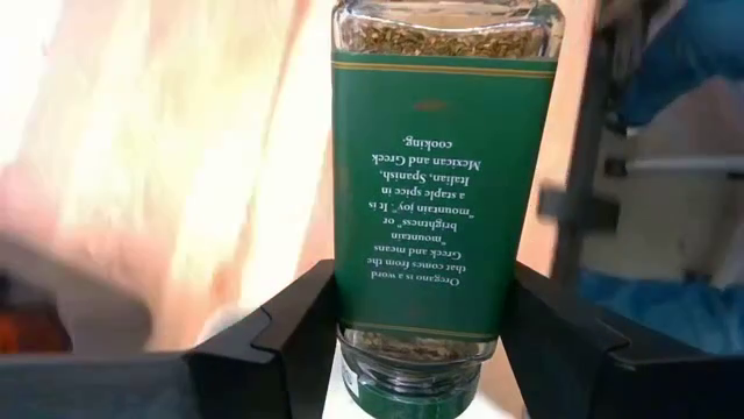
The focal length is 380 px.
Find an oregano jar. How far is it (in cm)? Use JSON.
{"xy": [442, 185], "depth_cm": 7.4}
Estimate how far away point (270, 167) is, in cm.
28.7
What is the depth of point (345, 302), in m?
0.088
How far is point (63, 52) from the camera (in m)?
0.294
